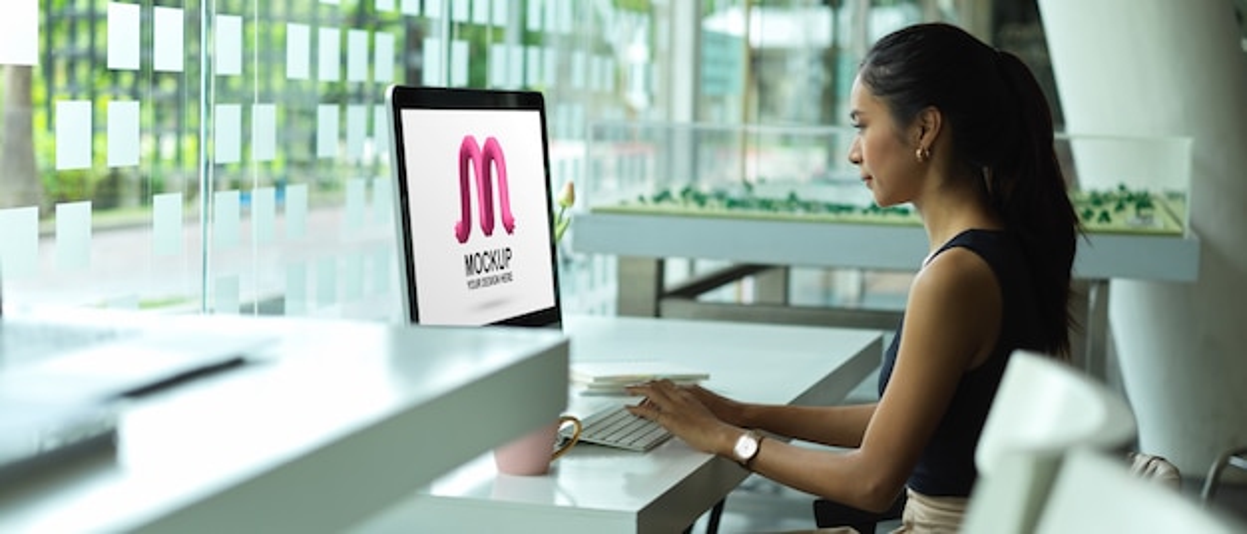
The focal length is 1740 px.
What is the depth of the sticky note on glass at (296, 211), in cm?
371.7
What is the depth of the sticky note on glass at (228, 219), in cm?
338.5
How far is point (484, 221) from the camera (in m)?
2.334
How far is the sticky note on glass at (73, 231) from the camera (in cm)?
280.7
